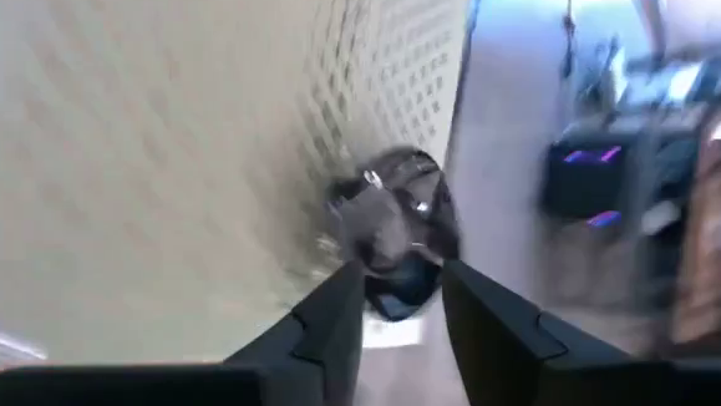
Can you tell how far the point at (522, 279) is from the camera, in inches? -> 89.2 in
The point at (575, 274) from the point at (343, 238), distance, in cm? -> 250.2 cm
